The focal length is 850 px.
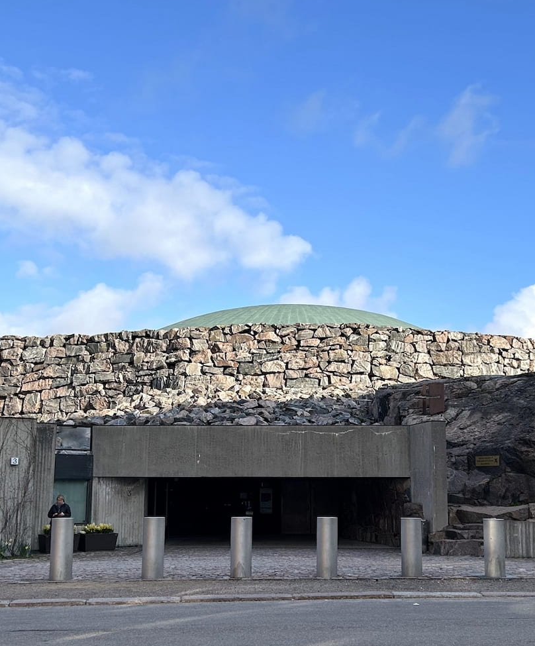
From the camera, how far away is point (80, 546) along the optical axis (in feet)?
63.8

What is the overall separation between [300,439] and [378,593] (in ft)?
29.8

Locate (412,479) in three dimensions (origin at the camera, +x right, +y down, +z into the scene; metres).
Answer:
(3.38, 3.64, 19.75)

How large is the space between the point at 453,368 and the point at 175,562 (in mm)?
17368

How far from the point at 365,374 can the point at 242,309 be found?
11.7m

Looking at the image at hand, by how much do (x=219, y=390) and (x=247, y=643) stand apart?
71.7 feet

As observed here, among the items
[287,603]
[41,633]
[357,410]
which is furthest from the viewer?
[357,410]

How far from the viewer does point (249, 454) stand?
20.2 meters

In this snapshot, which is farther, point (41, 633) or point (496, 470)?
point (496, 470)

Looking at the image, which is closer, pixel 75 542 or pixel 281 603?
pixel 281 603

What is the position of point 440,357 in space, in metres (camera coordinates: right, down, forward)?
(6.44, 1.28, 31.57)

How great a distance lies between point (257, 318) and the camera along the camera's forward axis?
1490 inches

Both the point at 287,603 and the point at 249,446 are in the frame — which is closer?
the point at 287,603

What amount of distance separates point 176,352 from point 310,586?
65.6ft

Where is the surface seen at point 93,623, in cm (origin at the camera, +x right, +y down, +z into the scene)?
(-179, 310, 879)

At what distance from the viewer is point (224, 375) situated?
30.6 m

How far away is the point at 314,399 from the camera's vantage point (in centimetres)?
2834

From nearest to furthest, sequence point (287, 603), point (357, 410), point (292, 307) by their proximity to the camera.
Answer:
point (287, 603)
point (357, 410)
point (292, 307)

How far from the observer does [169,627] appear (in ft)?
27.8

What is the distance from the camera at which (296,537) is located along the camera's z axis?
25.9 m

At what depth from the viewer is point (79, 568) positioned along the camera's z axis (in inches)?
601

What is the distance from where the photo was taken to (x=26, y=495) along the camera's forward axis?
59.9ft

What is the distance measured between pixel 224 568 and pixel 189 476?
522 cm
